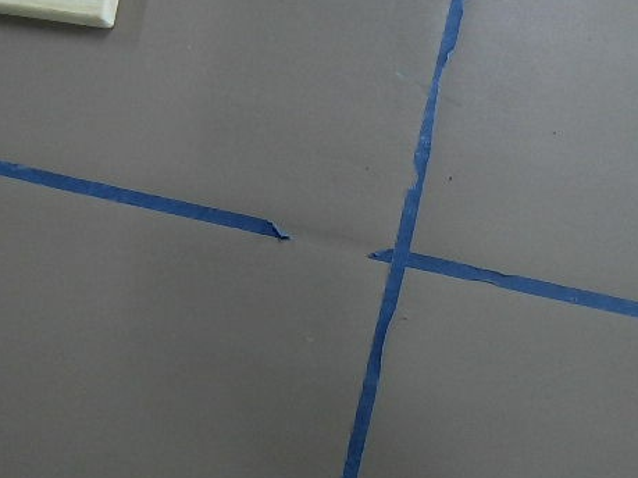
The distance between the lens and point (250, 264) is 42.2 cm.
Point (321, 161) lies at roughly 42.3 cm from the camera.
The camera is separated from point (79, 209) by 43.5 cm.
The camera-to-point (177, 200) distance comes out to 43.0 cm.
